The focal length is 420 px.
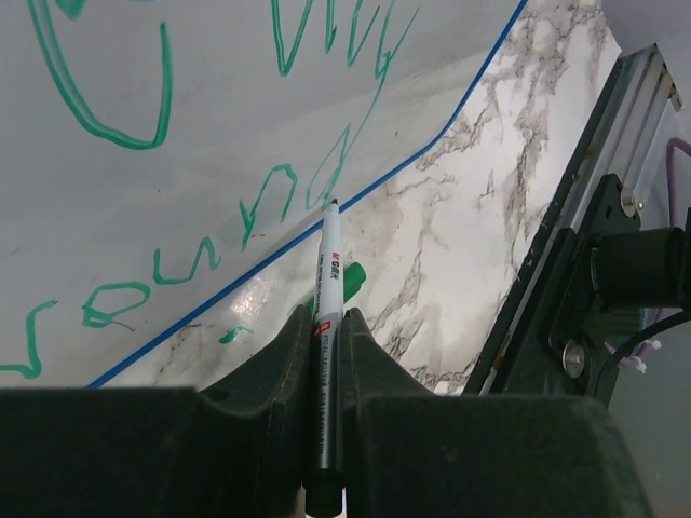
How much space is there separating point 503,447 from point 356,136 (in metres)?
0.150

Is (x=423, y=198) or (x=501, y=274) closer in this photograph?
(x=423, y=198)

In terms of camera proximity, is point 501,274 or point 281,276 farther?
point 501,274

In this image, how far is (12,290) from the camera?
89 millimetres

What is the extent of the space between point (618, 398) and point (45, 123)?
0.448m

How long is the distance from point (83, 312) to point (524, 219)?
297 millimetres

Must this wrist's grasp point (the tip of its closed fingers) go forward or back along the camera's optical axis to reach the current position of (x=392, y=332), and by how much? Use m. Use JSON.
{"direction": "forward", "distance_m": 0.091}

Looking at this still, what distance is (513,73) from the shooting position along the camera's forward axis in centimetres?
33.1

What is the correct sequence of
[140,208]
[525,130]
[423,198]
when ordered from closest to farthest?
[140,208] → [423,198] → [525,130]

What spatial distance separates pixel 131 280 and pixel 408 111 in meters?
0.135

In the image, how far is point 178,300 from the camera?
0.158 meters

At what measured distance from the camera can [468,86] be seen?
23.2 centimetres

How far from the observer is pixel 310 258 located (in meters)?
0.214

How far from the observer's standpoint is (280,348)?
10.4 cm

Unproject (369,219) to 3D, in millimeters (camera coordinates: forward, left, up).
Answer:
(237, -12, 25)

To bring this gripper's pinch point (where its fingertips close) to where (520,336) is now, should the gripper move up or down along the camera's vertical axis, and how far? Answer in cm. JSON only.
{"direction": "down", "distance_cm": 3.5}

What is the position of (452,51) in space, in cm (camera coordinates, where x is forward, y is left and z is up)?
(17.5, -4.4, 8.9)

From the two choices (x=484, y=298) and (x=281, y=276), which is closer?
(x=281, y=276)

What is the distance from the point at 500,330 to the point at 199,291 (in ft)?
0.723

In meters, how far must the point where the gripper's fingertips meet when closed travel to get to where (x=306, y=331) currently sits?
0.033

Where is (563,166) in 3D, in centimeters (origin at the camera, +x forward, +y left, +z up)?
(36.2, -18.5, 8.4)

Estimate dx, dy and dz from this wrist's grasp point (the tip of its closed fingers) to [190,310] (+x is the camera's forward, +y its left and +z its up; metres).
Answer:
(0.026, 0.059, 0.000)

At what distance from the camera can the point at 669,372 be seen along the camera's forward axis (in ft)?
1.443

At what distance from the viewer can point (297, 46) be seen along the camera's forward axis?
3.96 inches

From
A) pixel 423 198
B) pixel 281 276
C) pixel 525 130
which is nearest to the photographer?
pixel 281 276

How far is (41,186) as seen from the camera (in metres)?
0.076

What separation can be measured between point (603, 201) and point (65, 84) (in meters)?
0.421
